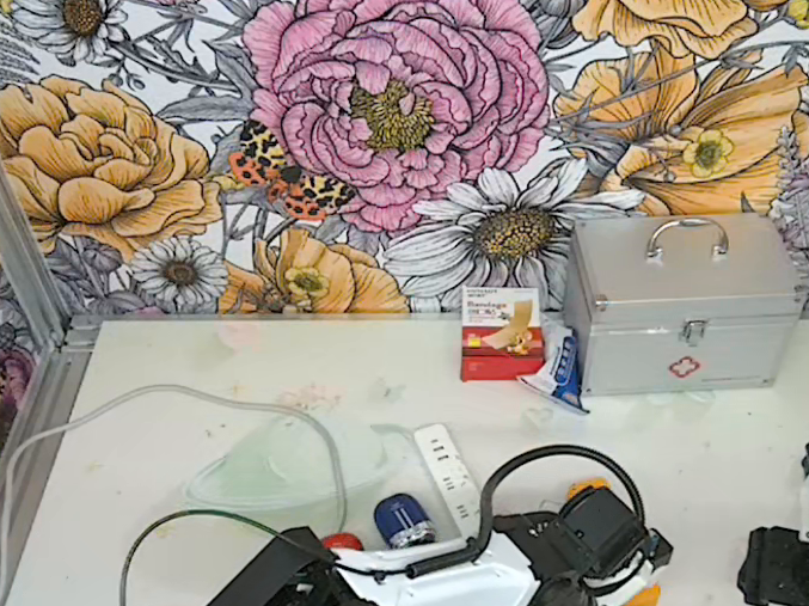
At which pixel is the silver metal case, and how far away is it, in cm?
(699, 299), 104.9 cm
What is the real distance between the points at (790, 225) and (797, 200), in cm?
3.6
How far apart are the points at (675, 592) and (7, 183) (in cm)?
91.6
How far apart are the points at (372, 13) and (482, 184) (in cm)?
24.8
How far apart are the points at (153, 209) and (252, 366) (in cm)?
23.3
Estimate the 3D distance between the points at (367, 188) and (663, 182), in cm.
36.4
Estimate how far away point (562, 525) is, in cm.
76.7
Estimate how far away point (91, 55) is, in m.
0.982
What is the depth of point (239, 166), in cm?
109.5
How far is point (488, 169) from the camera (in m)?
1.095
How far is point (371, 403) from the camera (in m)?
1.154
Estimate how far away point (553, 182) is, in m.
1.112
